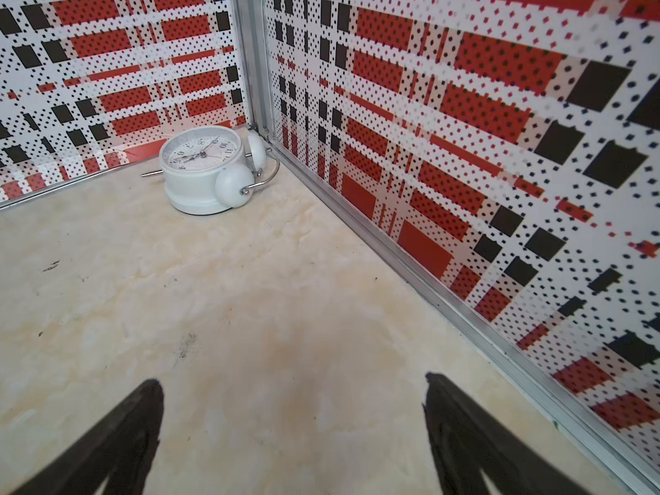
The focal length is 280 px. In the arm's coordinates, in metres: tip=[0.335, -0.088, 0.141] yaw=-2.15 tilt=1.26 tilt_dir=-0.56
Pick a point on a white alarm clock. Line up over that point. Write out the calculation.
White alarm clock: at (208, 170)
Going straight down, the gripper lands at: (302, 473)
Error right in the image ≈ -0.100 m
Error up in the image ≈ 0.249 m
Image right, in the arm's axes = (cos(yaw), sin(yaw)) = (cos(-2.15), sin(-2.15)) = (-0.547, -0.837)
Image up, in the arm's axes = (-sin(yaw), cos(yaw)) = (0.837, -0.547)
Move = error right * image right + error up * image up = -0.100 * (-0.547, -0.837) + 0.249 * (0.837, -0.547) = (0.263, -0.053) m
Target = tip + move = (0.335, -0.088) + (0.263, -0.053) = (0.598, -0.141) m
Distance to move = sqrt(0.263^2 + (-0.053)^2) = 0.268 m
Lined up before the move (within 0.02 m)? 0.268 >= 0.02, so no
